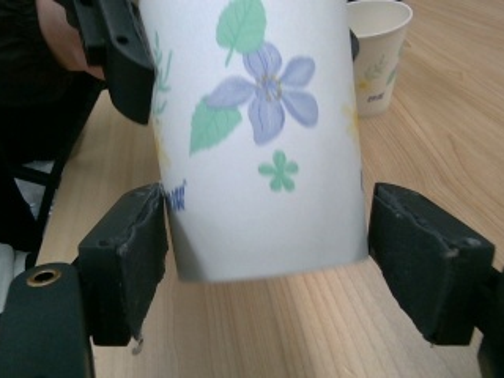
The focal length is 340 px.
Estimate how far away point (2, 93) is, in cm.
25.2
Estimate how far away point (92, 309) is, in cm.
6.9
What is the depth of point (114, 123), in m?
0.409
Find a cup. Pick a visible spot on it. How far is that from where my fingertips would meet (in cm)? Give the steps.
Where the fingertips would meet: at (267, 208), depth ≈ 11.2 cm
Cup: at (254, 114), depth ≈ 8.5 cm
Ahead = object depth - fingertip depth = 8.5 - 11.2 = -2.7 cm
Right of the fingertips ≈ -0.5 cm
Down from the fingertips ≈ -2.5 cm
Straight-line distance = sqrt(ahead^2 + right^2 + down^2) = sqrt((-2.7)^2 + (-0.5)^2 + (-2.5)^2) = 3.7 cm
